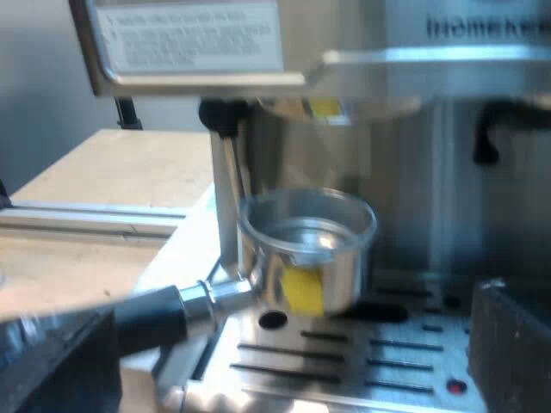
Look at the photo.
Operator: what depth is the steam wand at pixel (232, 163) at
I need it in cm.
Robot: Approximately 34.2 centimeters.
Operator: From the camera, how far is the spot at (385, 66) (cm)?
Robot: Approximately 18.7 centimeters.
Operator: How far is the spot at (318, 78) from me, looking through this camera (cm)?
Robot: Approximately 19.4 centimeters.
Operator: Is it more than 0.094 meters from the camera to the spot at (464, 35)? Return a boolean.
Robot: True
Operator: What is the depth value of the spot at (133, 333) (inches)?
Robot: Approximately 7.7 inches.
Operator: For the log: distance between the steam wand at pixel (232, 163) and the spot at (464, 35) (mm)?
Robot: Approximately 192 millimeters.
